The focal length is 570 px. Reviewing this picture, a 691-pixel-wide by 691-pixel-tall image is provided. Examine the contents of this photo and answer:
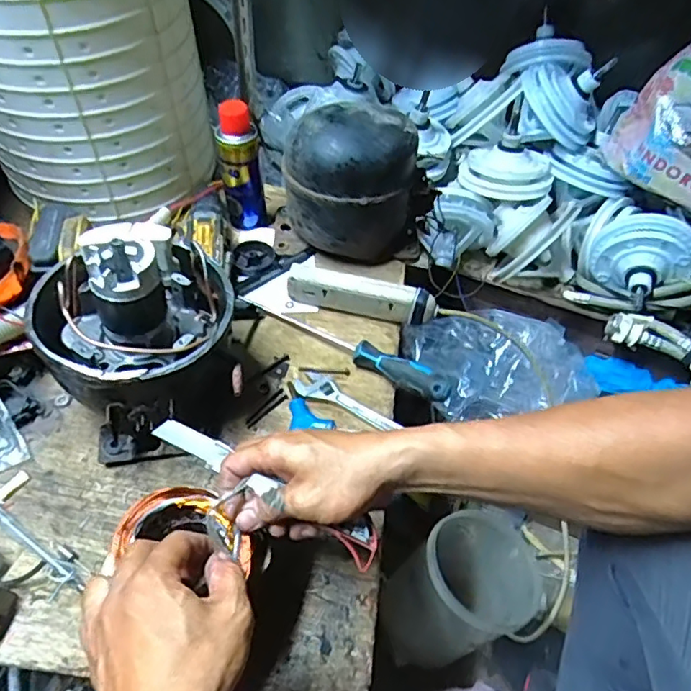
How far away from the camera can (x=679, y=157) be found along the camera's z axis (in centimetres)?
76.8

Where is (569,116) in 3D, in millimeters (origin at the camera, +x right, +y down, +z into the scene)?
(337, -345, 859)

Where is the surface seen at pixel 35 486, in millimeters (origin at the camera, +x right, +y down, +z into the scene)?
(-292, 133, 539)

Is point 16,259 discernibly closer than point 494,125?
Yes

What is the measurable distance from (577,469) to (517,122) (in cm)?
65.1

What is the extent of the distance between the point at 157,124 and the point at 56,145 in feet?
0.387

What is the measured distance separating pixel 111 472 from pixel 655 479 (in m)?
0.465

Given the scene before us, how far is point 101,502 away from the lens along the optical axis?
532 millimetres

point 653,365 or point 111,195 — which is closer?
point 111,195

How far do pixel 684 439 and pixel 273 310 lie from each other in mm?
466

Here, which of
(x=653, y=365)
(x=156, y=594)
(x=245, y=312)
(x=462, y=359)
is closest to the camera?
(x=156, y=594)

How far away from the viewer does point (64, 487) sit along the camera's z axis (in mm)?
540

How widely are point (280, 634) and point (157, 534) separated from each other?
0.218m

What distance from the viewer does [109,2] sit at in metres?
0.576

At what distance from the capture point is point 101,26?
584 mm

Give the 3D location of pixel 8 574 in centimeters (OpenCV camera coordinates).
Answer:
(-28.7, 19.5, 48.7)

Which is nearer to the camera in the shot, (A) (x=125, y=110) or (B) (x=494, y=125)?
(A) (x=125, y=110)

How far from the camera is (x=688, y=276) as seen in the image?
2.664 feet

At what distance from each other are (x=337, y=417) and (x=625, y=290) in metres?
0.498

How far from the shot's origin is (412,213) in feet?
2.422

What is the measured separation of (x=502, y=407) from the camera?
2.401 ft

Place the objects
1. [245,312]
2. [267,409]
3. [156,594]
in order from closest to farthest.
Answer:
[156,594] → [267,409] → [245,312]

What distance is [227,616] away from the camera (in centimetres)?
33.1
